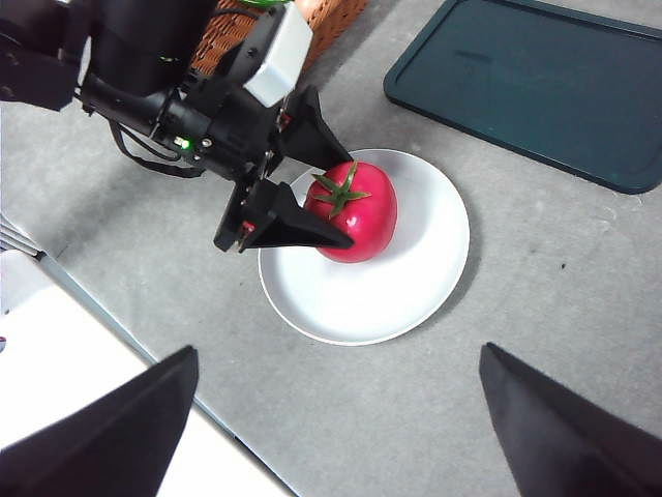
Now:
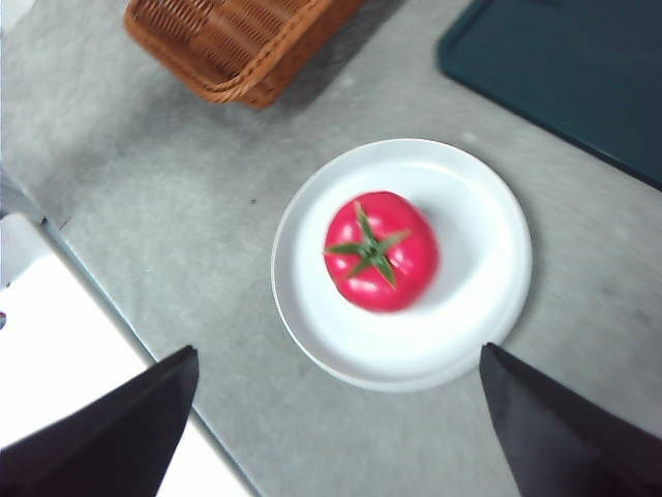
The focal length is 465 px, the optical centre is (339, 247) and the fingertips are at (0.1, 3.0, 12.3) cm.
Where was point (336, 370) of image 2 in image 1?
[322, 338]
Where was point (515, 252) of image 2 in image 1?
[456, 225]
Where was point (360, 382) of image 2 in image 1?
[342, 344]
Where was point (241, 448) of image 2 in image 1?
[239, 421]
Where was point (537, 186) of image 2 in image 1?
[472, 179]
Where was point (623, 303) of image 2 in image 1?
[545, 257]
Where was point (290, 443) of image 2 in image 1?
[283, 410]
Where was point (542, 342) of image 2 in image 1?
[486, 293]
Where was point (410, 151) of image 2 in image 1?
[369, 158]
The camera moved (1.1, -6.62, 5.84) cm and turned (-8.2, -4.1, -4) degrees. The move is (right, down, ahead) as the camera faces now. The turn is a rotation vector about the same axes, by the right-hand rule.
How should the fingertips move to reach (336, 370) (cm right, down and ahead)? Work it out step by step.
In image 1: (322, 338)
Lens distortion: small
Corrected for the turn = (322, 338) rotated by (8.2, 4.1, 4) degrees = (351, 270)
Disparity in y = 270 - 370 = -100 px
Pixels from centre = 270 - 247 = 23 px
Depth = (focal length · move down - pixels from centre · move ahead) / disparity = (465 · (-6.62) - 23 · 5.84) / (-100) = (-3078.3 - 134.32) / (-100) = -3212.62 / (-100) = 32.1 cm
Right of the camera = (x - centre x) · depth / focal length = (336 - 339) · 32.1 / 465 = -0.2 cm
Down from the camera = (y - centre y) · depth / focal length = (370 - 247) · 32.1 / 465 = 8.5 cm
Offset = (right, down, depth) - fingertips = (-0.2, 8.5, 32.1) - (0.1, 3.0, 12.3) = (-0.3, 5.5, 19.8) cm
If I closed now, would that point be between the fingertips? no
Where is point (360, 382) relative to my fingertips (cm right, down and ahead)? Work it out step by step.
In image 1: (342, 344)
Lens distortion: small
Corrected for the turn = (342, 344) rotated by (8.2, 4.1, 4) degrees = (371, 277)
Disparity in y = 277 - 382 = -105 px
Pixels from centre = 277 - 247 = 30 px
Depth = (focal length · move down - pixels from centre · move ahead) / disparity = (465 · (-6.62) - 30 · 5.84) / (-105) = (-3078.3 - 175.2) / (-105) = -3253.5 / (-105) = 31.0 cm
Right of the camera = (x - centre x) · depth / focal length = (360 - 339) · 31.0 / 465 = 1.4 cm
Down from the camera = (y - centre y) · depth / focal length = (382 - 247) · 31.0 / 465 = 9.0 cm
Offset = (right, down, depth) - fingertips = (1.4, 9.0, 31.0) - (0.1, 3.0, 12.3) = (1.3, 6.0, 18.7) cm
If I closed now, would that point be between the fingertips? no
